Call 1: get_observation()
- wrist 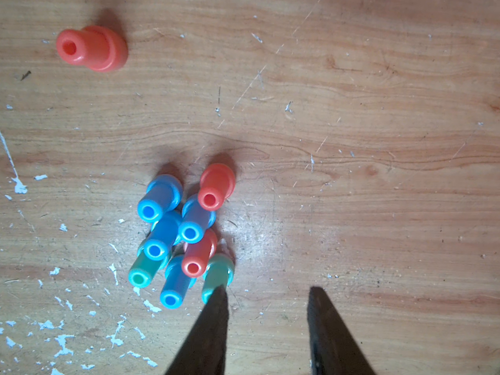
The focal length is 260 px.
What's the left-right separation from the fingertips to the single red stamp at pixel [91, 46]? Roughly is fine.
Left by 0.10 metres.
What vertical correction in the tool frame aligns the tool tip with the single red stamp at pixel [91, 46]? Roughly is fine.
Up by 0.07 metres.
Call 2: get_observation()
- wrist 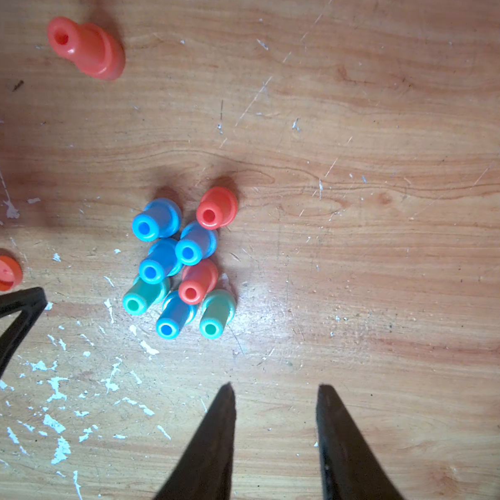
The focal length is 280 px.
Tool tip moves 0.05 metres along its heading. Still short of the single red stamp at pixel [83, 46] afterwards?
Yes.
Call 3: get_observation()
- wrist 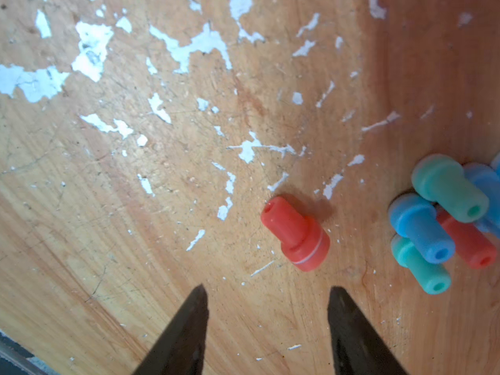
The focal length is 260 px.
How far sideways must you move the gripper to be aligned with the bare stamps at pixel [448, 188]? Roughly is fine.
Right by 0.09 metres.
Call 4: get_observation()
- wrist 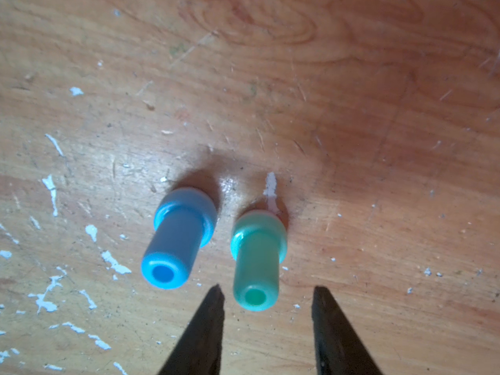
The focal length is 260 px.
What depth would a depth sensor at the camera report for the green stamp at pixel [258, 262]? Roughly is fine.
0.10 metres.
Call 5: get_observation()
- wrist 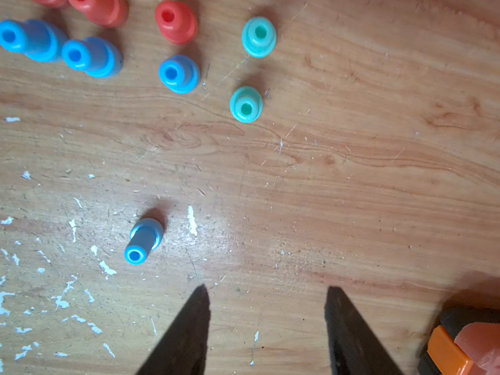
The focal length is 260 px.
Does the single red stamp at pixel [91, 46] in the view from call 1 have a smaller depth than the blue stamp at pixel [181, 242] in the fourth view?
No.
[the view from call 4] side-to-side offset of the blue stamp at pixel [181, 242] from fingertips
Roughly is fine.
Left by 0.03 metres.
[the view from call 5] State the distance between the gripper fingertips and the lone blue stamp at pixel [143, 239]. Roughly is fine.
0.16 metres.
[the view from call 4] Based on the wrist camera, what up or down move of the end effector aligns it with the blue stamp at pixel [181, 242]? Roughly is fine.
Up by 0.02 metres.
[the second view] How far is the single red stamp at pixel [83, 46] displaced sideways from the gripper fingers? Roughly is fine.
Left by 0.11 metres.
